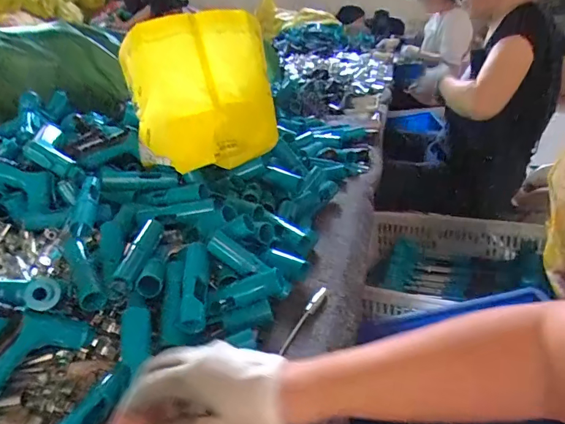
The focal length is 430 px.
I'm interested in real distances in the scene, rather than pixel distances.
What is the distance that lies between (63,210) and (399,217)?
1008 millimetres

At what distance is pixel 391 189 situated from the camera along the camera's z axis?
1.441 meters

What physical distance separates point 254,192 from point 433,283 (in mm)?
784

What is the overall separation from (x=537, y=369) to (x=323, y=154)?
692mm

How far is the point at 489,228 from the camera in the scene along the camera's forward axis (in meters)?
1.282

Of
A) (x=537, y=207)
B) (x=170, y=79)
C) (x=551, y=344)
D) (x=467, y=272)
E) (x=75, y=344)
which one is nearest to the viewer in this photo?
(x=551, y=344)

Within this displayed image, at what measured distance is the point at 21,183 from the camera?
26.51 inches

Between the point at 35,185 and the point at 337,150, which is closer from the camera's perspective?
the point at 35,185

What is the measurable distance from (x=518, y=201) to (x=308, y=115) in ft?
2.708

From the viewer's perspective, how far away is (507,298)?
2.481 feet

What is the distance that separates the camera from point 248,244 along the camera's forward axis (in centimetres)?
56.3

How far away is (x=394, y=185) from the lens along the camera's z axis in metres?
1.431

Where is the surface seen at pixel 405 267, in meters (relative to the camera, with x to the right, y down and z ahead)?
(0.377, 0.169, 1.307)

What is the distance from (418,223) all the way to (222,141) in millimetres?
872

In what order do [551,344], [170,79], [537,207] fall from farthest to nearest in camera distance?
[537,207]
[170,79]
[551,344]

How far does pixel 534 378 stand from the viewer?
1.007 ft

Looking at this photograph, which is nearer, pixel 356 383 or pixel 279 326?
pixel 356 383

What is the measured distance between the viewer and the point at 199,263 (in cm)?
52.3

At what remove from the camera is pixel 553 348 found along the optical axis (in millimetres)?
304

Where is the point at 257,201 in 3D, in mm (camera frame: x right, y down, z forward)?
(-40, -16, 668)

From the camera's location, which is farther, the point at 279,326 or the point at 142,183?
the point at 142,183

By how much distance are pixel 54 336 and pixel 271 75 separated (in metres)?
0.985

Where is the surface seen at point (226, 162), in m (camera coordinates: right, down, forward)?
(-0.093, -0.082, 0.707)
